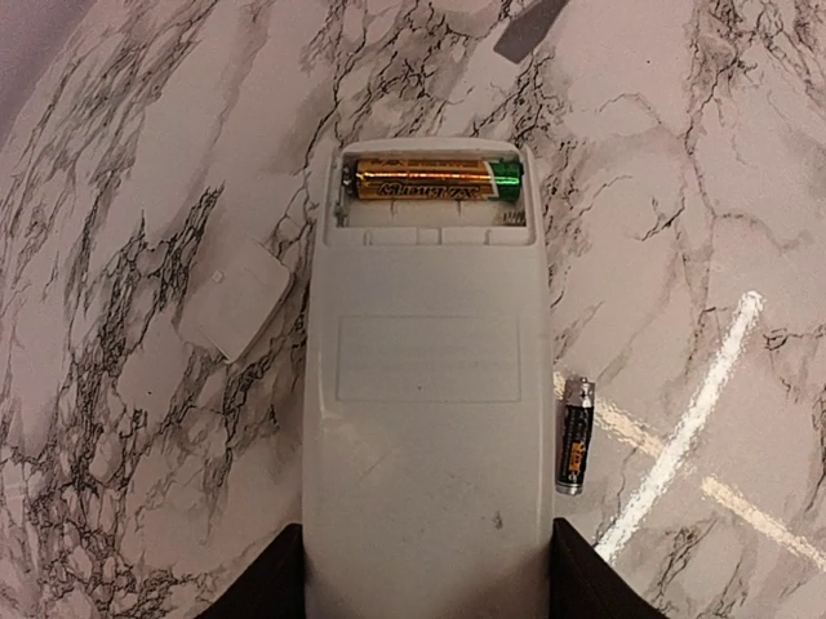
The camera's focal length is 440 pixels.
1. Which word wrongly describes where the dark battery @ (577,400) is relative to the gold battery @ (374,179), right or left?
left
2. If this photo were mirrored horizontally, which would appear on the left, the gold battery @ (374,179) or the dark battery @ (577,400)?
the dark battery
